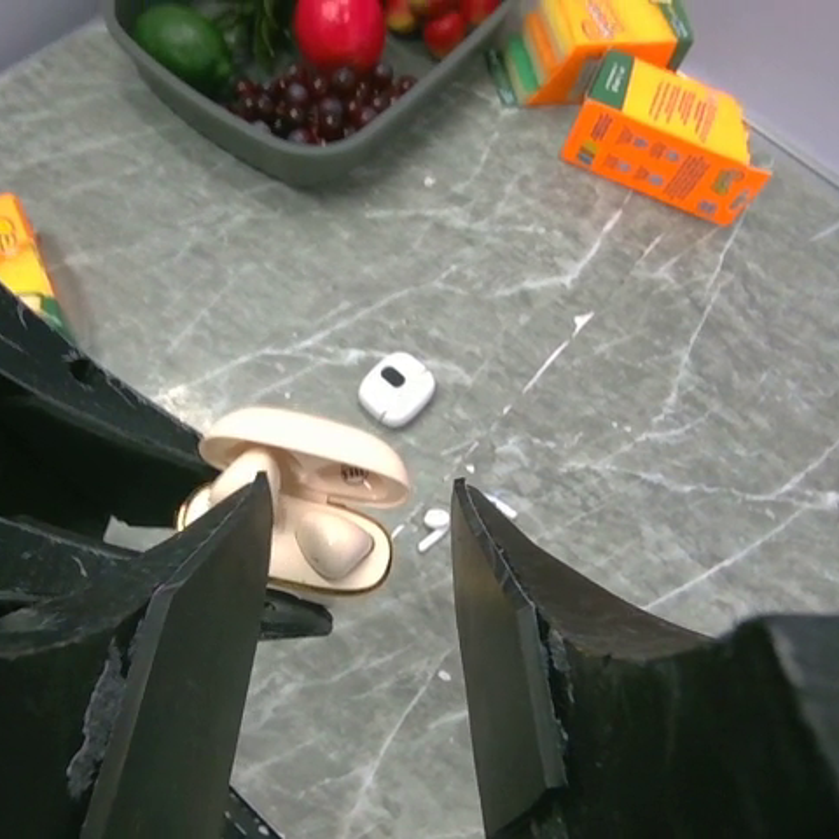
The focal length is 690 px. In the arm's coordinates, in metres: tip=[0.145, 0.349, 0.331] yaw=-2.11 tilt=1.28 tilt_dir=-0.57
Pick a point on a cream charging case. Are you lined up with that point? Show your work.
Cream charging case: pixel (355, 469)
Where the gripper would land, going straight down: (352, 524)
Error right in the image ≈ 0.000 m
Error up in the image ≈ 0.013 m
Image right, in the arm's axes = (cos(yaw), sin(yaw)) = (cos(-2.11), sin(-2.11)) = (-0.513, -0.858)
Image up, in the arm's axes = (-sin(yaw), cos(yaw)) = (0.858, -0.513)
Move = error right × image right + error up × image up = 0.000 × (-0.513, -0.858) + 0.013 × (0.858, -0.513) = (0.011, -0.007) m
Target = tip + move = (0.145, 0.349) + (0.011, -0.007) = (0.156, 0.342) m
Length of the move = √(0.011² + (-0.007)²) = 0.013 m
Lined up (within 0.02 m)? 0.013 < 0.02, so yes
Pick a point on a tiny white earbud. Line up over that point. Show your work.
Tiny white earbud: pixel (434, 521)
Where the gripper would land, going straight down: (352, 524)
Error right in the image ≈ 0.067 m
Error up in the image ≈ 0.076 m
Image right, in the arm's axes = (cos(yaw), sin(yaw)) = (cos(-2.11), sin(-2.11)) = (-0.513, -0.858)
Image up, in the arm's axes = (-sin(yaw), cos(yaw)) = (0.858, -0.513)
Move = error right × image right + error up × image up = 0.067 × (-0.513, -0.858) + 0.076 × (0.858, -0.513) = (0.031, -0.096) m
Target = tip + move = (0.145, 0.349) + (0.031, -0.096) = (0.176, 0.253) m
Length of the move = √(0.031² + (-0.096)²) = 0.101 m
Lined up already (within 0.02 m)? 0.101 ≥ 0.02, so no
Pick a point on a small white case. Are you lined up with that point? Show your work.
Small white case: pixel (395, 390)
Where the gripper would land, going straight down: (352, 524)
Error right in the image ≈ 0.039 m
Error up in the image ≈ 0.166 m
Image right, in the arm's axes = (cos(yaw), sin(yaw)) = (cos(-2.11), sin(-2.11)) = (-0.513, -0.858)
Image up, in the arm's axes = (-sin(yaw), cos(yaw)) = (0.858, -0.513)
Move = error right × image right + error up × image up = 0.039 × (-0.513, -0.858) + 0.166 × (0.858, -0.513) = (0.122, -0.119) m
Target = tip + move = (0.145, 0.349) + (0.122, -0.119) = (0.267, 0.230) m
Length of the move = √(0.122² + (-0.119)²) = 0.170 m
Lined up (within 0.02 m)? 0.170 ≥ 0.02, so no
